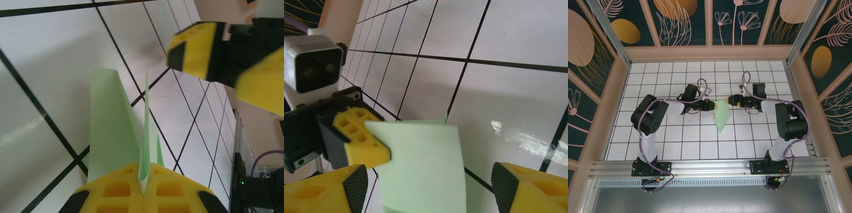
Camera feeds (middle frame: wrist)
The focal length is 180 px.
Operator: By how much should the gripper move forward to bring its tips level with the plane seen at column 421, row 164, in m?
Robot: 0.041 m
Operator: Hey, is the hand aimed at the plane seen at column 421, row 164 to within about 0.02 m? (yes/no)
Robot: no
